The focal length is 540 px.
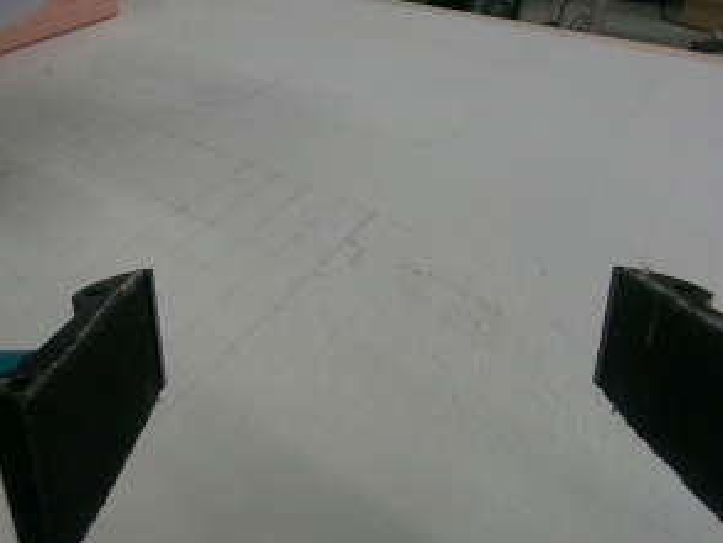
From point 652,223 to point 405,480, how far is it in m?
0.166

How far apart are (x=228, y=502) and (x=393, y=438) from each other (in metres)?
0.052

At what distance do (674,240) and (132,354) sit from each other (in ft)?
0.740

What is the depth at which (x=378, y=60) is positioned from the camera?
376mm

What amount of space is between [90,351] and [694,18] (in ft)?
8.416

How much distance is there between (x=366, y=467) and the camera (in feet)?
0.512

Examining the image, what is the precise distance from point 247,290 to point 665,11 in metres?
2.573

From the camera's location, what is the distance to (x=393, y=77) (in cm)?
35.6

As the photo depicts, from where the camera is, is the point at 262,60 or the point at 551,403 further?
the point at 262,60

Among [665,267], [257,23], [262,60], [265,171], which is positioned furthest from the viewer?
[257,23]

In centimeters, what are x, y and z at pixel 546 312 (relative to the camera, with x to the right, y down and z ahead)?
(6.8, 1.5, 20.2)

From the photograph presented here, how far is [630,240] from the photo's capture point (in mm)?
233

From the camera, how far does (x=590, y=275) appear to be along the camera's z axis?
0.218 m

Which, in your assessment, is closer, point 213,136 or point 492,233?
point 492,233

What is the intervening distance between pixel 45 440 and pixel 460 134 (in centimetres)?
27.4

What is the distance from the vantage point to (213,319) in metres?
0.197

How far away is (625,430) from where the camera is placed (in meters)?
0.167

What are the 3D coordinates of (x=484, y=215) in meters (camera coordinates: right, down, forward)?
(0.055, -0.025, 0.245)

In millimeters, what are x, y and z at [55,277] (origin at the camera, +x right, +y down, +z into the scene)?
(-127, 3, 213)

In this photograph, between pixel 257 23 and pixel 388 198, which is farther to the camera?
pixel 257 23

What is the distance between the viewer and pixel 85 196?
10.09 inches

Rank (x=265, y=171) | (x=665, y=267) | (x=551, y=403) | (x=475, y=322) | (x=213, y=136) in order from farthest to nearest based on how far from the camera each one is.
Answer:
(x=213, y=136)
(x=265, y=171)
(x=665, y=267)
(x=475, y=322)
(x=551, y=403)

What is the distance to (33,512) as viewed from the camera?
6.0 centimetres
